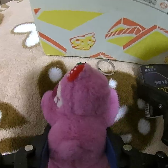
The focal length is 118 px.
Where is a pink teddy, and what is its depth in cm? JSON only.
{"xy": [79, 123], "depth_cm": 8.9}
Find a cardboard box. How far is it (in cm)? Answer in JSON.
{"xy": [99, 18], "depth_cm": 8.7}
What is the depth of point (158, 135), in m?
0.118
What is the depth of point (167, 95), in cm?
8.7
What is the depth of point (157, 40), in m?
0.099
